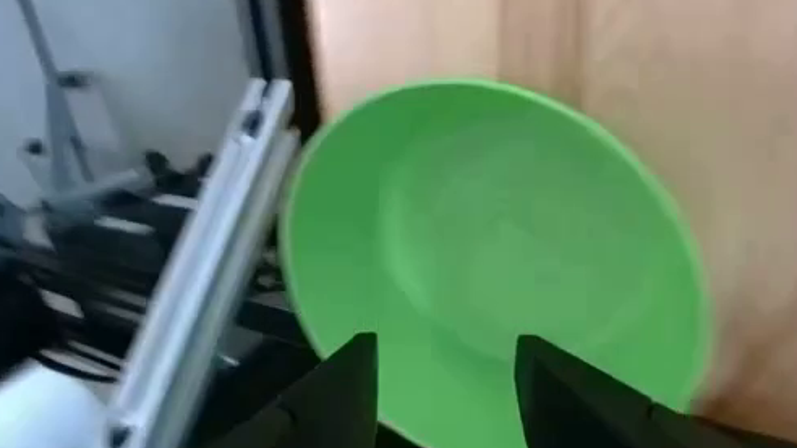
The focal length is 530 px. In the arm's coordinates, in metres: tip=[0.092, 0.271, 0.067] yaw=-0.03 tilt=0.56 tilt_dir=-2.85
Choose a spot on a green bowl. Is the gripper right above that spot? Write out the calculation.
Green bowl: pixel (486, 230)
Going straight down, the gripper lands at: (559, 227)
Error right in the image ~ -0.024 m
Error up in the image ~ -0.007 m
Image right, in the arm's axes = (cos(yaw), sin(yaw)) = (cos(-0.03), sin(-0.03)) = (1.000, -0.030)
Image up, in the arm's axes = (-sin(yaw), cos(yaw)) = (0.030, 1.000)
Move = error right * image right + error up * image up = -0.024 * (1.000, -0.030) + (-0.007) * (0.030, 1.000) = (-0.024, -0.006) m
Goal = tip + move = (0.092, 0.271) + (-0.024, -0.006) = (0.068, 0.265) m
Distance to move = sqrt((-0.024)**2 + (-0.006)**2) = 0.025 m
Lined up (within 0.02 m)? 0.025 >= 0.02, so no
